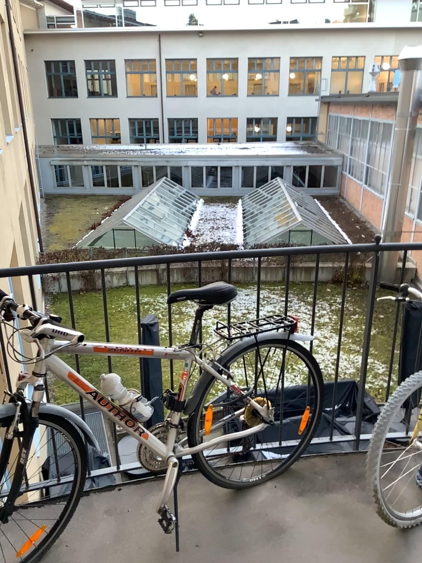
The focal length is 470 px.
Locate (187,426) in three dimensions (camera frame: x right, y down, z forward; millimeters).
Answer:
(-93, 607, 1871)

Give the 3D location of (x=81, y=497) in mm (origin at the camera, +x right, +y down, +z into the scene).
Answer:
(-529, 910, 1915)

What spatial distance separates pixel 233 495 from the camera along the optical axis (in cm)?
198

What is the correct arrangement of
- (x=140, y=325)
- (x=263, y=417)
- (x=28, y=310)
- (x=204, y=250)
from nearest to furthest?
1. (x=28, y=310)
2. (x=140, y=325)
3. (x=204, y=250)
4. (x=263, y=417)

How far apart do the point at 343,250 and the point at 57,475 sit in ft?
4.68

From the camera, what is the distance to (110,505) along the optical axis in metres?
1.92

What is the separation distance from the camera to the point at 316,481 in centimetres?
205

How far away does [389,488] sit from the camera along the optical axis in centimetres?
199

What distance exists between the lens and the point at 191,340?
1.78 m

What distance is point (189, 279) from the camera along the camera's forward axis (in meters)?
1.87

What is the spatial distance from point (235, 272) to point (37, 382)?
0.86m

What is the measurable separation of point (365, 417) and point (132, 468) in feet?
3.68

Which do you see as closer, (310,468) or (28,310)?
(28,310)

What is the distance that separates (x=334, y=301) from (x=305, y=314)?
5.8 inches

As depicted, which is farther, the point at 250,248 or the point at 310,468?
the point at 310,468

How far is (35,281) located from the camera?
1.61 metres

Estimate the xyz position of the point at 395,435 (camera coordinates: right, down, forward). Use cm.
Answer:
(69, 59, 173)

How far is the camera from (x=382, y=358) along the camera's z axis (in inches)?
86.8

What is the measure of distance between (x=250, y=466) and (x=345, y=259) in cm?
102

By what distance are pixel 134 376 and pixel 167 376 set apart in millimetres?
129

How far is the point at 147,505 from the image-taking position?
6.34 ft

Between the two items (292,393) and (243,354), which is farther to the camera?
(292,393)

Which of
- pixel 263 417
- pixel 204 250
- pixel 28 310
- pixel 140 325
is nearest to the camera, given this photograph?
pixel 28 310
